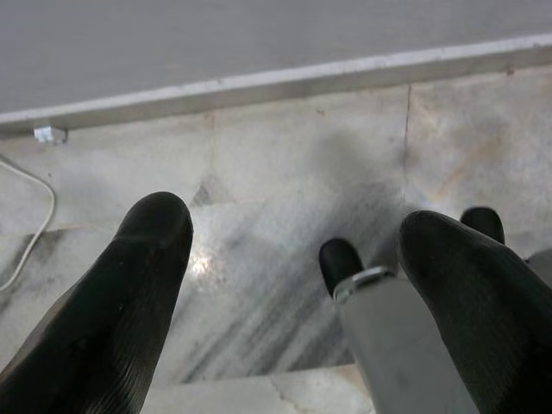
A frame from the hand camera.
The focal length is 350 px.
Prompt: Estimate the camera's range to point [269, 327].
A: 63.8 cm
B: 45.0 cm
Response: A: 63.8 cm

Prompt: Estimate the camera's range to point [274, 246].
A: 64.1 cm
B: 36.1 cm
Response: A: 64.1 cm

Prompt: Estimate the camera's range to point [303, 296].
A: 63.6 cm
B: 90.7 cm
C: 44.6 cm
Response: A: 63.6 cm

